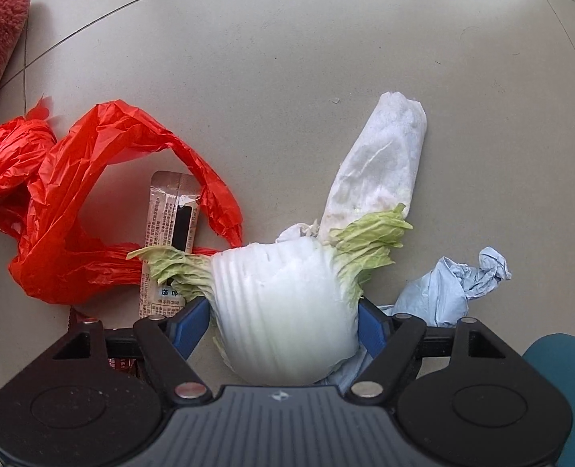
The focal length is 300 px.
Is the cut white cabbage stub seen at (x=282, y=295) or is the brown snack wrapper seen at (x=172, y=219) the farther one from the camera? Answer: the brown snack wrapper
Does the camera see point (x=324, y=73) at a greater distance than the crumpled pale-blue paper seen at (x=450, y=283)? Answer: yep
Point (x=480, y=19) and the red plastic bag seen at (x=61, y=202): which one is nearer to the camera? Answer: the red plastic bag seen at (x=61, y=202)
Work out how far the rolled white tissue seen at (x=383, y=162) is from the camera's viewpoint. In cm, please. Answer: about 14.2 centimeters
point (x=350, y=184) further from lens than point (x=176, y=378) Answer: yep
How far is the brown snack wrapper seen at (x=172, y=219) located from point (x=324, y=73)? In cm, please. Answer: about 12.2 centimeters
